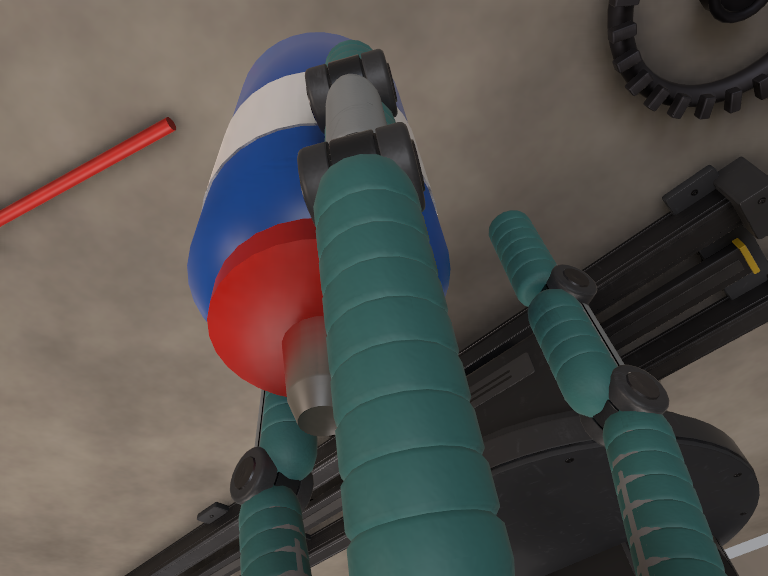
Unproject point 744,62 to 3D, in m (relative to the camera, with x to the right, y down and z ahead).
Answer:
(0.357, -0.223, 0.519)

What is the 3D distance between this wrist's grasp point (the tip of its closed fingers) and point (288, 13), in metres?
0.360

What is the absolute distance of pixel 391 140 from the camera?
3.10 inches

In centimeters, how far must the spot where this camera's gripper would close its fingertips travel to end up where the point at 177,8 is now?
38.4

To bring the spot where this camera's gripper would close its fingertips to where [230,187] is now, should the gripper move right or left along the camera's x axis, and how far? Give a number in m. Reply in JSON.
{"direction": "left", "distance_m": 0.038}

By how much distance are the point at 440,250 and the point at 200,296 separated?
0.061m

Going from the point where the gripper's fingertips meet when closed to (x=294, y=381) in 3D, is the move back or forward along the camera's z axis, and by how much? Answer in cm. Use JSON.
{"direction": "back", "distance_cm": 6.8}

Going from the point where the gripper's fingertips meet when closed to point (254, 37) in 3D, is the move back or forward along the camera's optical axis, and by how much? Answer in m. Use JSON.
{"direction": "forward", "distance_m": 0.287}

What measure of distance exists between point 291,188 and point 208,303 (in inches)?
1.46

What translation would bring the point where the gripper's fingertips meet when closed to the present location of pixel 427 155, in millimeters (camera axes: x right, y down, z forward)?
(43, -116, 376)

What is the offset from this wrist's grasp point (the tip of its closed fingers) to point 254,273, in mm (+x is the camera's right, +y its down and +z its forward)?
(-30, 20, -64)

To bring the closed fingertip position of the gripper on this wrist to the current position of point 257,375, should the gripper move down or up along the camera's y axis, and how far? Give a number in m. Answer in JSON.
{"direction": "down", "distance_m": 0.044}

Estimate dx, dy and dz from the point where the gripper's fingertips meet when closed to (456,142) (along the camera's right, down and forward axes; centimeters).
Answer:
(7.3, -12.8, 37.0)

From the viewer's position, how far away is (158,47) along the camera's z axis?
46.0cm

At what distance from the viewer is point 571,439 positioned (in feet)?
1.613

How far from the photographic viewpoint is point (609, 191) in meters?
0.602

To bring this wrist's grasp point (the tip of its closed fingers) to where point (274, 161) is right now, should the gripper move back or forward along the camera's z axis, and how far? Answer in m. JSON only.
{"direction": "back", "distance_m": 0.054}

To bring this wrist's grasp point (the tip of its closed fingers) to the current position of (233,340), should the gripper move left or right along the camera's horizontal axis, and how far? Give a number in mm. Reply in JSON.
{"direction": "left", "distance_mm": 37}

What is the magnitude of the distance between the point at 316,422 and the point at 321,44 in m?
0.142

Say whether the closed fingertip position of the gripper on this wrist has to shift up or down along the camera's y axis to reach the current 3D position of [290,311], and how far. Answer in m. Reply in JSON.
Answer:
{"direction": "down", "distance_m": 0.028}
